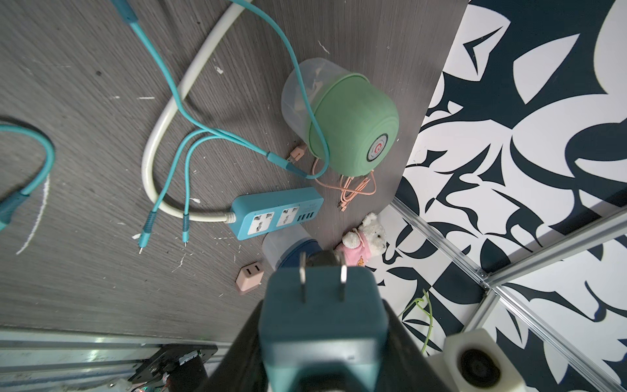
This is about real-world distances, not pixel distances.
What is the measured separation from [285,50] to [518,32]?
442 mm

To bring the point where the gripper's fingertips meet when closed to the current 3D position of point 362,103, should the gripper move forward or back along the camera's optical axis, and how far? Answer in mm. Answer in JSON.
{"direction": "forward", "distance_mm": 88}

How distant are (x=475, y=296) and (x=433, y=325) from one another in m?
0.185

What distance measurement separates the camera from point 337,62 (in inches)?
10.27

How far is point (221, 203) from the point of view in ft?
0.895

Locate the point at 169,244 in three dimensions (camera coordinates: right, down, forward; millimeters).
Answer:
(-176, 62, 257)

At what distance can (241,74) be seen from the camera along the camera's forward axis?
0.195m

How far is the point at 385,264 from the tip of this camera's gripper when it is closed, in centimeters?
83.1

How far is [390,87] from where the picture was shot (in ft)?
1.241

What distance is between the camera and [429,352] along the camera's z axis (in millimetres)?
693

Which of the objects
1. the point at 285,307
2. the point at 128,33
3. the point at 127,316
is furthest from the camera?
the point at 127,316

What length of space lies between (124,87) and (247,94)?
0.297 feet

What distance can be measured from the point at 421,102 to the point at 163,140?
0.507 metres

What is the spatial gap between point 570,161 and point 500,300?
0.525 metres

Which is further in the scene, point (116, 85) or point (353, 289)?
point (116, 85)

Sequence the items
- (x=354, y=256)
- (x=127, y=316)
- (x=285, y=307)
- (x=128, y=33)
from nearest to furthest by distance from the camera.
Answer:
(x=285, y=307)
(x=128, y=33)
(x=127, y=316)
(x=354, y=256)

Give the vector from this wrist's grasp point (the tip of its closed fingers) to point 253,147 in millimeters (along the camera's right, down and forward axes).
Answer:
(-61, -86, 106)

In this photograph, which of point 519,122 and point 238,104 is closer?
point 238,104

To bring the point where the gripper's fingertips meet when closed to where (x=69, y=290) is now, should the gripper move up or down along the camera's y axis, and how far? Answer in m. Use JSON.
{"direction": "down", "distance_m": 0.040}

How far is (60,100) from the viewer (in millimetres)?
133

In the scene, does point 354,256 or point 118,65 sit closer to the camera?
point 118,65

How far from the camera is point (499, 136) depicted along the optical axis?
0.505 m

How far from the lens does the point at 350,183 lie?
1.669ft

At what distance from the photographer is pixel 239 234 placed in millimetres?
287

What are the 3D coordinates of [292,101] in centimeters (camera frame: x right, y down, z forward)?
(-2.8, -8.3, 22.1)

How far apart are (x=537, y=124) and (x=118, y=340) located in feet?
2.585

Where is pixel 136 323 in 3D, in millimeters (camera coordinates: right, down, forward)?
(-251, 172, 299)
